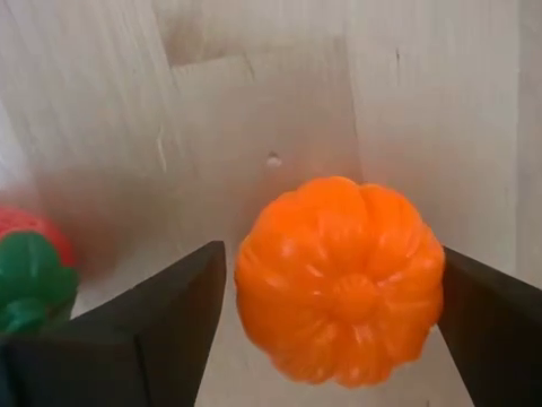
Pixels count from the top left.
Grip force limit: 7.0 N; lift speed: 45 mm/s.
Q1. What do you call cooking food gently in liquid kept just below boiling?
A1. Simmering

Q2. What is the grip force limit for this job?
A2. The grip force limit is 7.0 N.

Q3. Depth estimate for the ribbed orange pumpkin at pixel (338, 278), please. Report lengths in mm.
A3. 84

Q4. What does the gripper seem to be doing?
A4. It seems to be picking up or putting down a toy pumpkin.

Q5. What's the distance between the surface at (178, 354) and the surface at (482, 84) (mm)?
A5. 105

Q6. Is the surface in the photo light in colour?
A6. Yes, the surface is a light wood colour.

Q7. How long would a straight line from the surface at (334, 100) to the ribbed orange pumpkin at pixel (338, 278) be (mm)?
A7. 50

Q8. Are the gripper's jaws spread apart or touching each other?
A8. Spread apart

